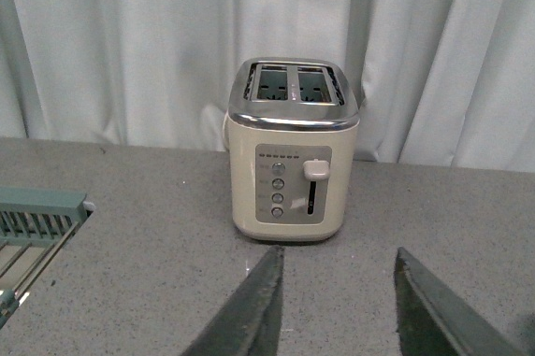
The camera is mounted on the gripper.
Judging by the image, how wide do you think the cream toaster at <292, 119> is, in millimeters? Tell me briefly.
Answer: The cream toaster at <292, 119> is approximately 145 mm in width.
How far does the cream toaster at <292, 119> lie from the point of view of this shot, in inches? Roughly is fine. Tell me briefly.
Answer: Looking through the camera, the cream toaster at <292, 119> is about 16 in away.
